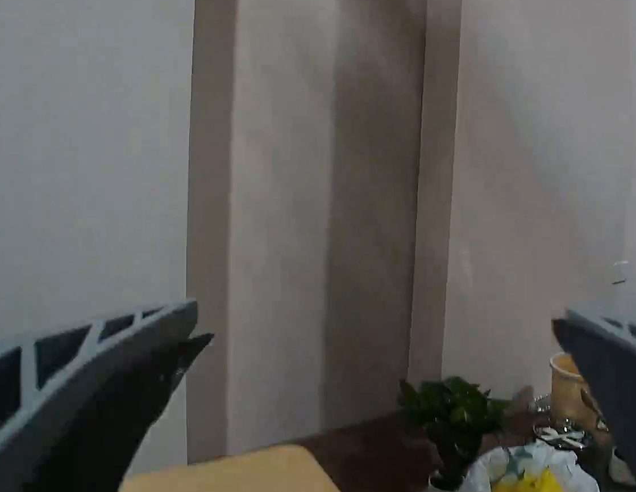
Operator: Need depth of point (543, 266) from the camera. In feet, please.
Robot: 6
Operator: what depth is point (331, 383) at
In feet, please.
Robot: 6
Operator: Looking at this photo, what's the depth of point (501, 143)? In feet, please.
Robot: 6
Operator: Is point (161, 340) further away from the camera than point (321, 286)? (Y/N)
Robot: N
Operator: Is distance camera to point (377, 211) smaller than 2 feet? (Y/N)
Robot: N
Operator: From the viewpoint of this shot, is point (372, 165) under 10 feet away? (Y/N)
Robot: Y
